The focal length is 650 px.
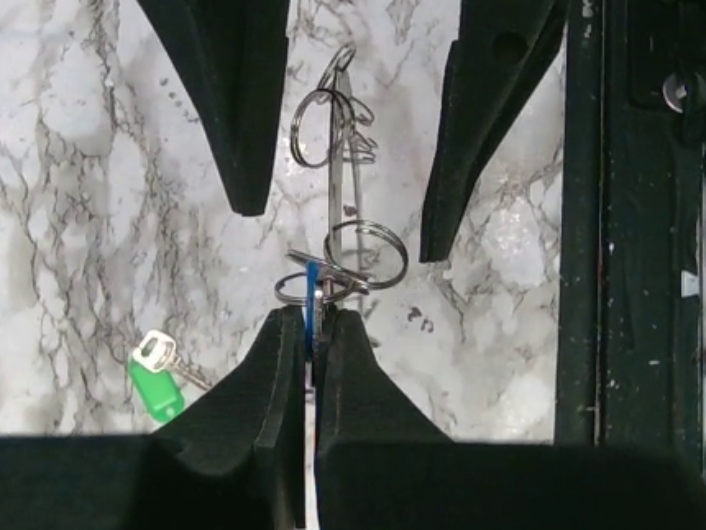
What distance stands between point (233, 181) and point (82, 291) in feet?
0.858

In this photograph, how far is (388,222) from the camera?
1.393 feet

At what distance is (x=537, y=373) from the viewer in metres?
0.415

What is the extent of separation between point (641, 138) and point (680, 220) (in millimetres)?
61

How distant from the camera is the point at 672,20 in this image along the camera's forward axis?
0.432m

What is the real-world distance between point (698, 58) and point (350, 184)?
250 millimetres

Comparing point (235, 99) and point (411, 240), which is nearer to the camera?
point (235, 99)

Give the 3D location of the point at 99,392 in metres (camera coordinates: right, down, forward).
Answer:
(-0.163, 0.082, 0.413)

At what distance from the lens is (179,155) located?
0.429 meters

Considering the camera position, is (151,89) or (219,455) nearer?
(219,455)

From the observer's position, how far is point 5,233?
42.3cm

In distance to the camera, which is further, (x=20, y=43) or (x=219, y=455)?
(x=20, y=43)

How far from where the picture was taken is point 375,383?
0.323 ft

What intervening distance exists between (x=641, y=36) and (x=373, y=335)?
0.897 ft

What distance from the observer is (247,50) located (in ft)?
0.619

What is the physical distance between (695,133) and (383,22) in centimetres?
22.3

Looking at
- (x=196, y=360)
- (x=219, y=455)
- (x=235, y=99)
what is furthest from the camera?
(x=196, y=360)

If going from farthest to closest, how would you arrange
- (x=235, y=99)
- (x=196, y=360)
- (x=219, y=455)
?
(x=196, y=360) > (x=235, y=99) > (x=219, y=455)

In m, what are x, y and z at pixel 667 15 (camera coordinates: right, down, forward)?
(0.215, -0.171, 0.433)

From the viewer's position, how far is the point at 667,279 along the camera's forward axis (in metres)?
0.422

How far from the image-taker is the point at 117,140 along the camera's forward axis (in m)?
0.430

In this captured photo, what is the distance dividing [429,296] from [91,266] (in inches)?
8.76

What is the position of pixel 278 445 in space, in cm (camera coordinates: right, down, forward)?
(-0.9, 2.1, 7.6)
